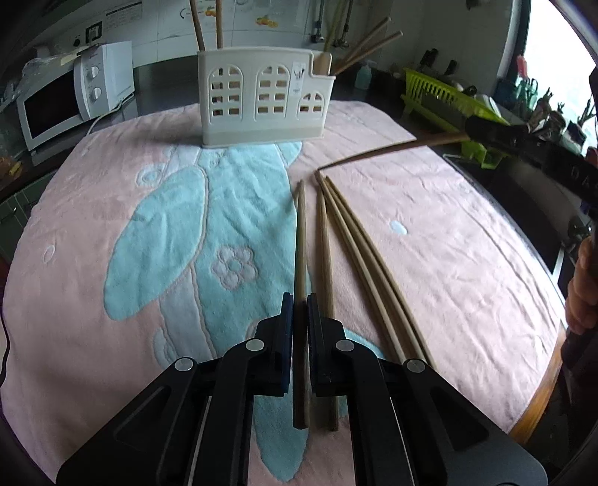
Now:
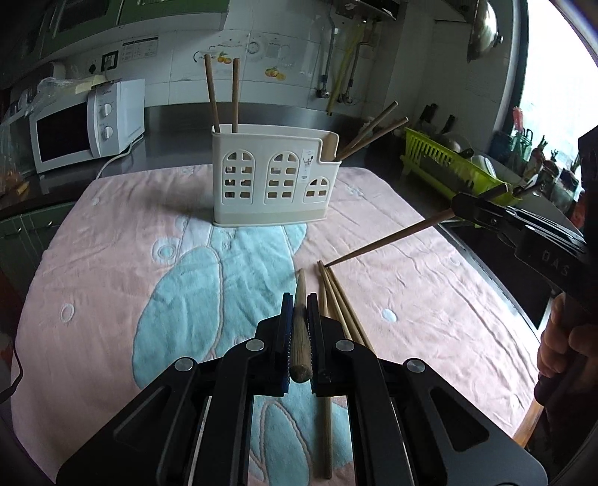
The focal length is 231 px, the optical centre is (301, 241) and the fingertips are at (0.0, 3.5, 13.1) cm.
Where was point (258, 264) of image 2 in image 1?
[247, 175]
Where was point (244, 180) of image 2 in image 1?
[232, 95]
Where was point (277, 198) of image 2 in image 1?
[268, 113]
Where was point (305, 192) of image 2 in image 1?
[298, 107]
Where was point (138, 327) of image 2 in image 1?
[114, 250]
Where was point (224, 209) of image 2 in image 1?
[212, 129]
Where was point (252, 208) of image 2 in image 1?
[242, 126]
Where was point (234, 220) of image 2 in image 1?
[223, 140]
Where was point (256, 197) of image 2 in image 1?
[245, 113]
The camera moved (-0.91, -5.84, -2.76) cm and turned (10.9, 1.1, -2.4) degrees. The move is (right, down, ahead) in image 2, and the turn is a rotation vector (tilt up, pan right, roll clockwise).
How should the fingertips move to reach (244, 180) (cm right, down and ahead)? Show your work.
Match in image 1: (232, 95)
Lens distortion: too large to triangulate
Depth by eye ≈ 30.6 cm
Right of the camera ≈ -7.8 cm
Down from the camera ≈ -8.6 cm
From the fingertips = (right, down, depth) − fingertips = (-7.8, -8.6, 30.6) − (0.0, 3.5, 13.1) = (-7.8, -12.1, 17.5) cm
Between the fingers? no
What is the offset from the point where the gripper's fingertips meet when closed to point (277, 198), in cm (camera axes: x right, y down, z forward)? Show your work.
Match in image 1: (268, 113)
Lens distortion: too large to triangulate
Depth by eye ≈ 33.9 cm
Right of the camera = (x − centre x) × depth / focal length = (277 − 301) × 33.9 / 231 = -3.5 cm
Down from the camera = (y − centre y) × depth / focal length = (198 − 241) × 33.9 / 231 = -6.3 cm
From the fingertips = (right, down, depth) − fingertips = (-3.5, -6.3, 33.9) − (0.0, 3.5, 13.1) = (-3.5, -9.8, 20.8) cm
Between the fingers? no
